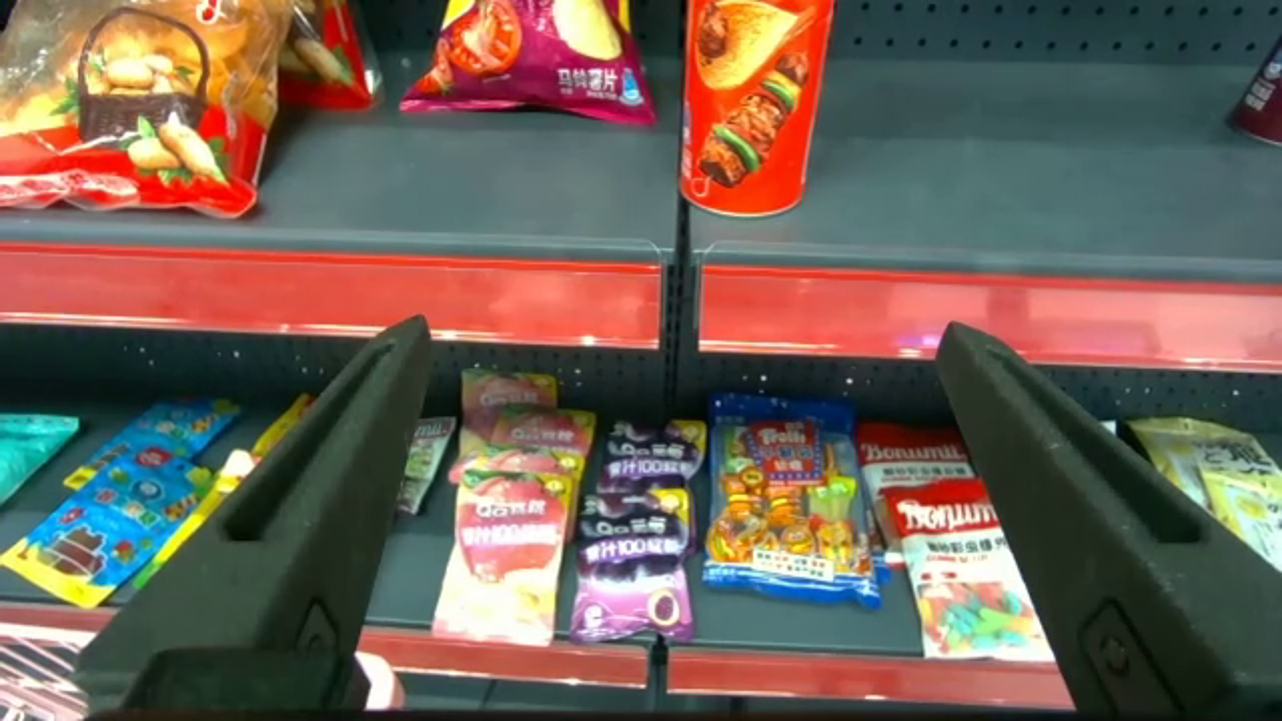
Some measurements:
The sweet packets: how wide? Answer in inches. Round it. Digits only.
4
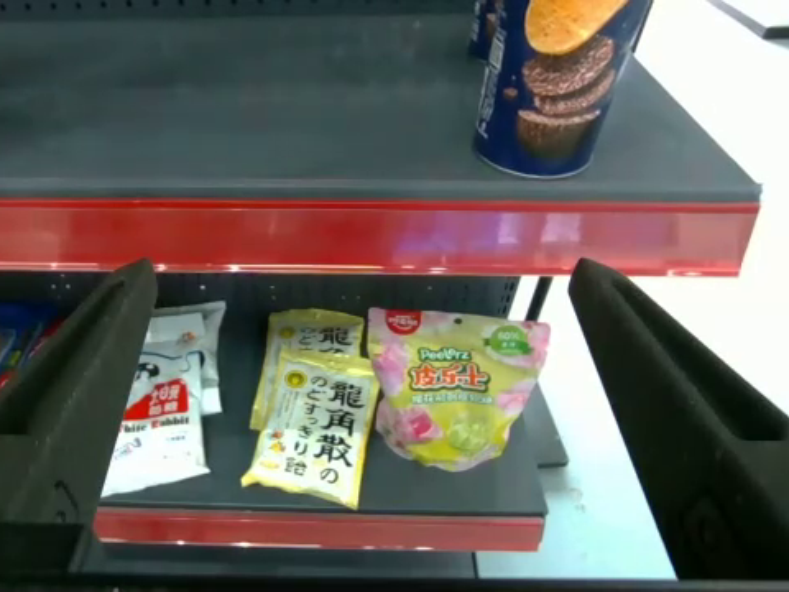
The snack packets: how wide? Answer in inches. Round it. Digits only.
5
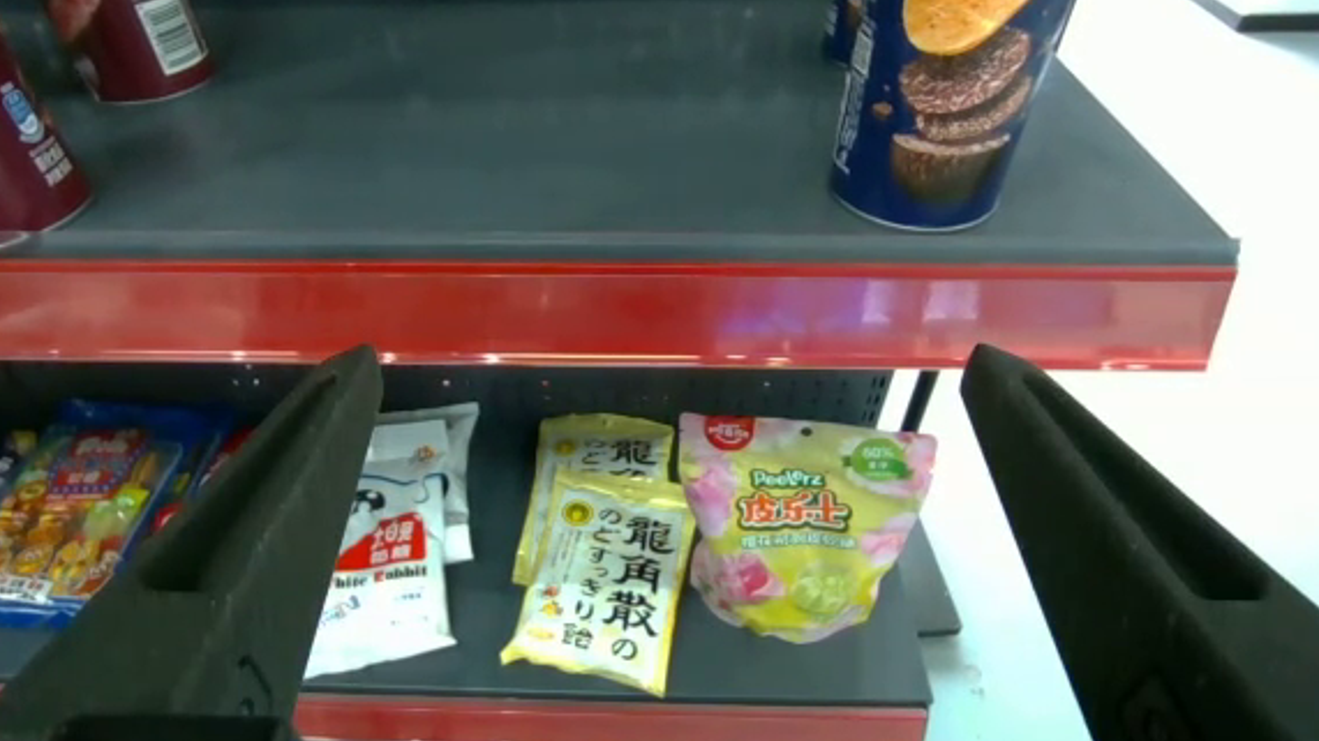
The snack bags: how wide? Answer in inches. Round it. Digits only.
5
